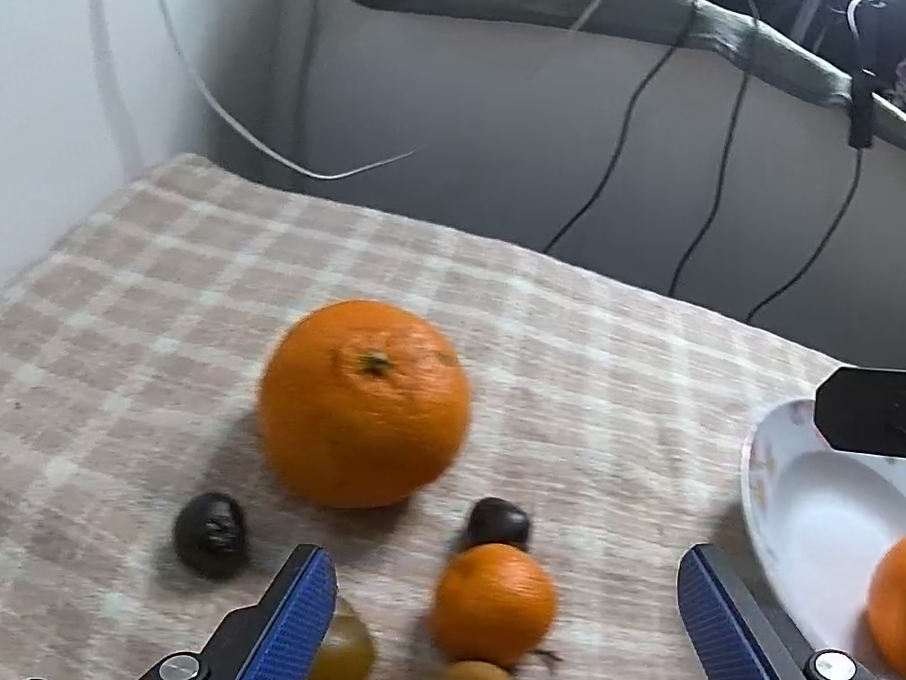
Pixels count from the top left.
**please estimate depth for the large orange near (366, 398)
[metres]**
0.165 m

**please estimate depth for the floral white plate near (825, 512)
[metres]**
0.248 m

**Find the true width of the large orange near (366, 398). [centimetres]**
6.9 cm

